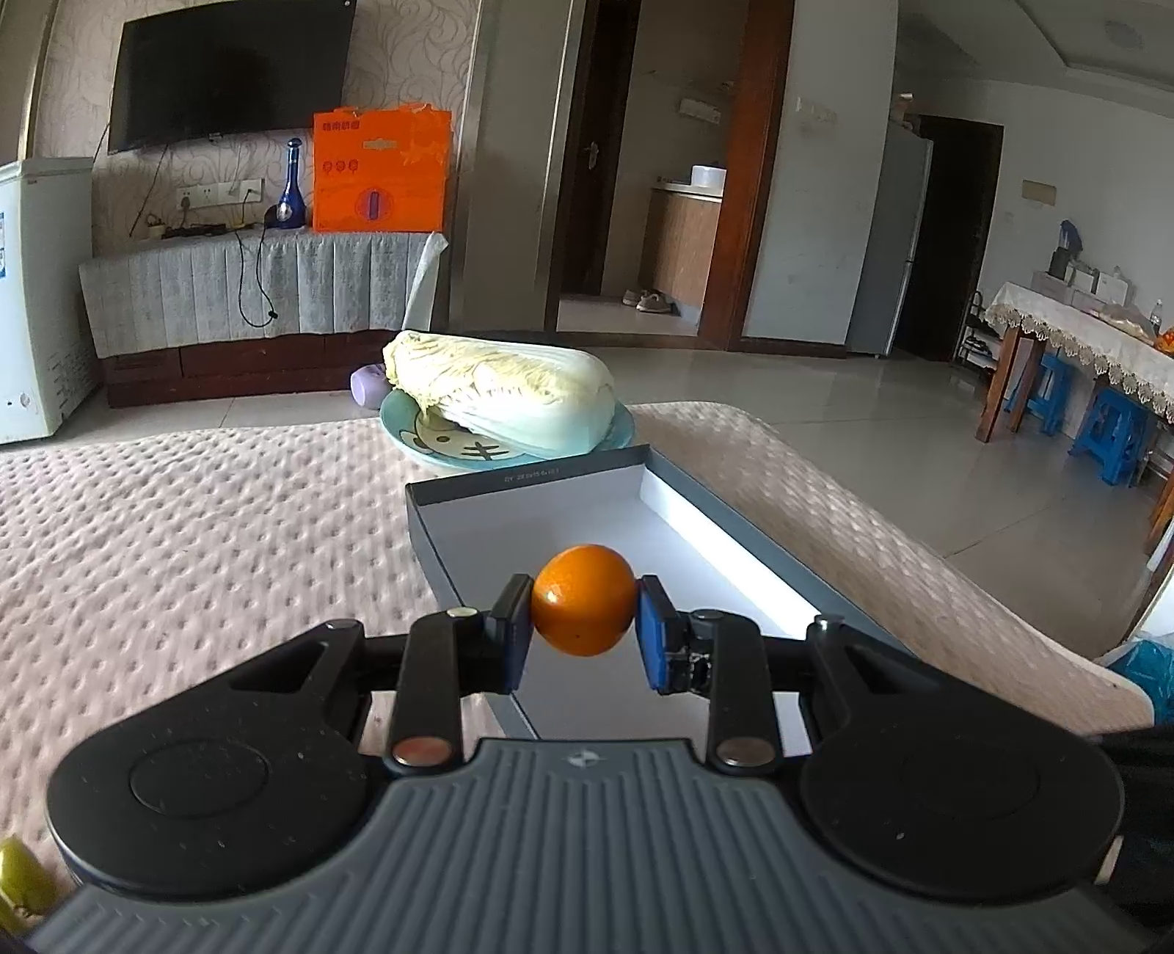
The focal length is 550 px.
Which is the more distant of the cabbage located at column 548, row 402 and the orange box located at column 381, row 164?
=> The orange box
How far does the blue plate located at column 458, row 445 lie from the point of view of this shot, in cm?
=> 43.5 cm
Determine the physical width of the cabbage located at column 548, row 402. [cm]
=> 7.5 cm
